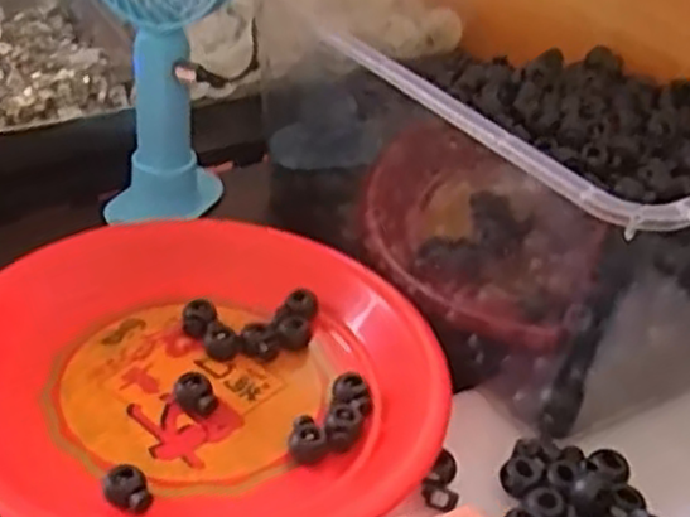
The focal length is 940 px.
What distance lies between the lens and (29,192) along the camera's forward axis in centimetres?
57.7

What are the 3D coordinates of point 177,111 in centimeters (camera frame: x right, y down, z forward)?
(-9.8, -8.6, 54.1)

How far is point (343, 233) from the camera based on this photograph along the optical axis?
53.5 centimetres

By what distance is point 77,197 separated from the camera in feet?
1.927

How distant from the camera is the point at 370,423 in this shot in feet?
1.445

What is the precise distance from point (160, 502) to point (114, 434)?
0.046 m

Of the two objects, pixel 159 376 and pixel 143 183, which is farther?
pixel 143 183

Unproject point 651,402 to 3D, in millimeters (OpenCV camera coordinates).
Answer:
(141, 67, 471)

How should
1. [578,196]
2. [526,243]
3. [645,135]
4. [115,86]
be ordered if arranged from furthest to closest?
[115,86]
[645,135]
[526,243]
[578,196]

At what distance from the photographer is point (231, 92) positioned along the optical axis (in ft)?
2.183

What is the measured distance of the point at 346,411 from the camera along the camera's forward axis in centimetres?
43.1

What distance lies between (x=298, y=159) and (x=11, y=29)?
29.8cm

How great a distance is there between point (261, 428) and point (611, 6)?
0.416 metres

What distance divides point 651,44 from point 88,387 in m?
0.458

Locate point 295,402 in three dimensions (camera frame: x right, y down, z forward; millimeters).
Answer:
(-24, 68, 450)

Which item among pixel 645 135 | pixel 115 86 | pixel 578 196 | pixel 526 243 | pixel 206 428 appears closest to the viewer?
pixel 578 196

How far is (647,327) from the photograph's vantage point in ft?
1.460

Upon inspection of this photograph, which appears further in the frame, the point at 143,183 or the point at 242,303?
the point at 143,183

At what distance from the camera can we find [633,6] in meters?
0.670

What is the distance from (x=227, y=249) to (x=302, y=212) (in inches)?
2.60

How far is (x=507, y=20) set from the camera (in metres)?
0.739

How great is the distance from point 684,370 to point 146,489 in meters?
0.254

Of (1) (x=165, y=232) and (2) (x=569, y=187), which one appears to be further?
(1) (x=165, y=232)
